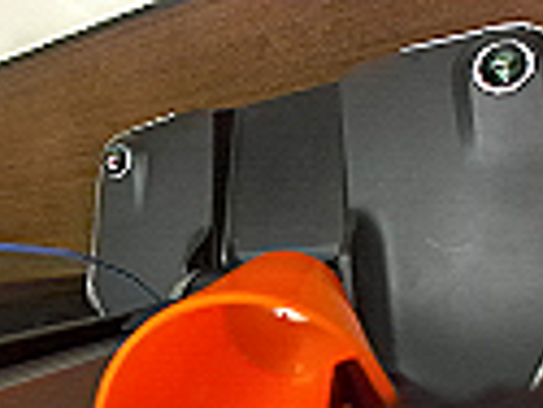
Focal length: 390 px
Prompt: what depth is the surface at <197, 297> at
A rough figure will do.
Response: 130 millimeters

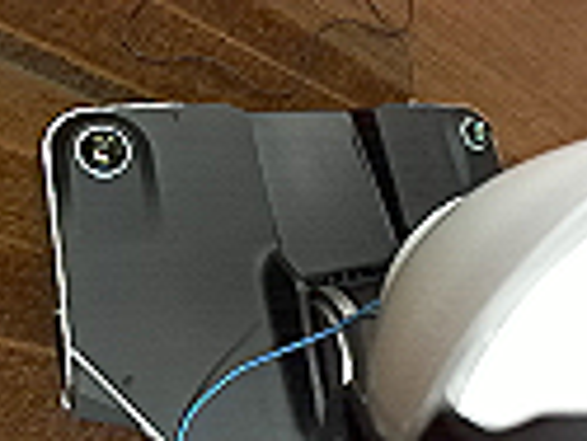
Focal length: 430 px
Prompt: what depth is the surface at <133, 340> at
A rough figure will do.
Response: 412 millimeters

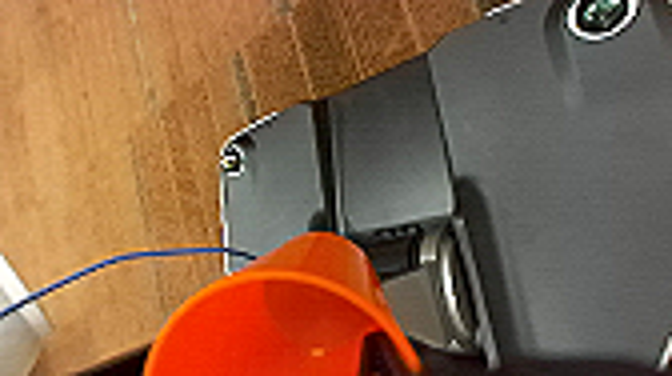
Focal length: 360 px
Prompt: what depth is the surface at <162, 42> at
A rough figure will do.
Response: 1196 millimeters

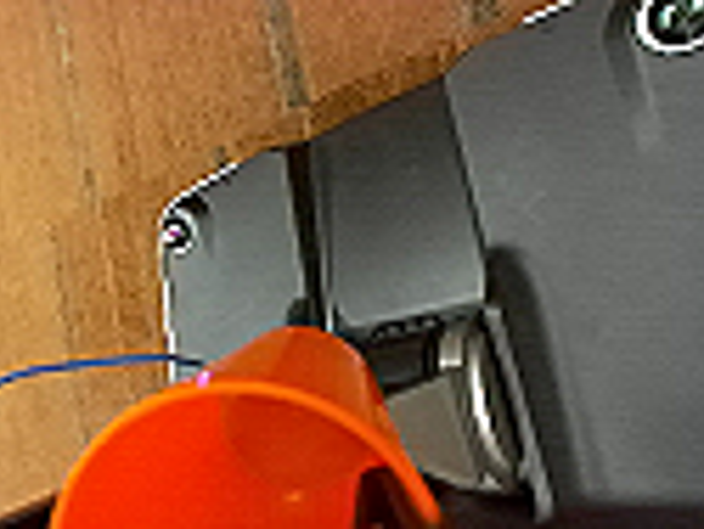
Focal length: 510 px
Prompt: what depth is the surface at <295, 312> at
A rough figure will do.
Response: 552 millimeters

